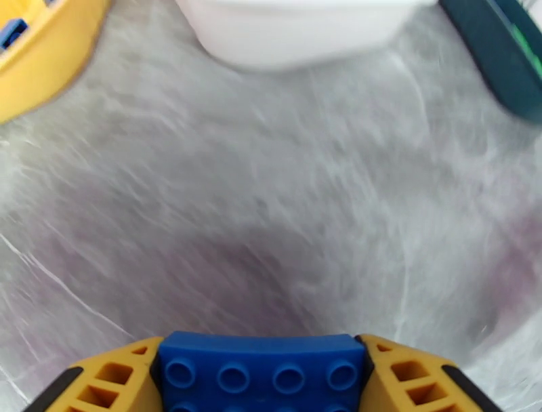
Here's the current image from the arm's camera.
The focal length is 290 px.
What distance separates the point at (370, 24) from the camera in millimeters? Just the number. Answer: 116
What distance separates the blue brick near (261, 363) from the camera in millimeters? Just the number. Answer: 70
What distance separates the point at (183, 17) from the camera in millimeters? Just the number. Answer: 155
What distance separates the point at (286, 44) from the camera in millimeters? Just the number. Answer: 117
What distance separates the point at (112, 253) from the camera in millimeters? Just the number. Answer: 125
